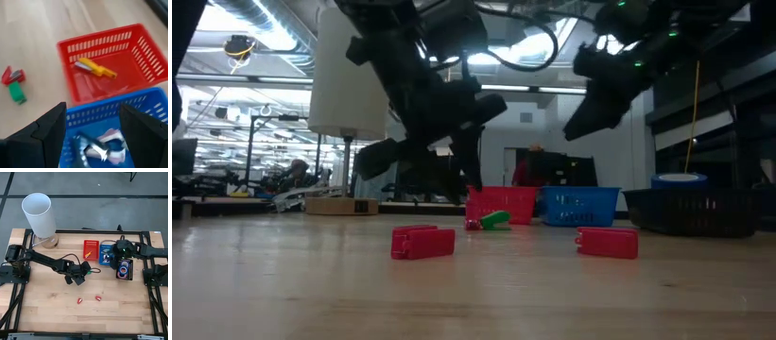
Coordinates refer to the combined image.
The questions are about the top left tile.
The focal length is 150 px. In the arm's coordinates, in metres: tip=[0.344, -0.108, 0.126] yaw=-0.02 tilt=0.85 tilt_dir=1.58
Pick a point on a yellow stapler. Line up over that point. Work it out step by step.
Yellow stapler: at (95, 68)
Where the gripper would land: (89, 135)
Gap right in the picture: about 0.013 m
Gap up in the picture: about 0.115 m
Picture right, in the arm's axes = (cos(yaw), sin(yaw)) = (cos(-0.02), sin(-0.02)) = (1.000, -0.020)
Picture up, in the arm's axes = (-sin(yaw), cos(yaw)) = (0.020, 1.000)
Move = gap right * picture right + gap up * picture up = 0.013 * (1.000, -0.020) + 0.115 * (0.020, 1.000) = (0.015, 0.115) m
New position = tip + move = (0.344, -0.108) + (0.015, 0.115) = (0.359, 0.007) m
Distance to move = sqrt(0.015^2 + 0.115^2) = 0.116 m
Lined up before moving (within 0.02 m)? 0.116 >= 0.02, so no
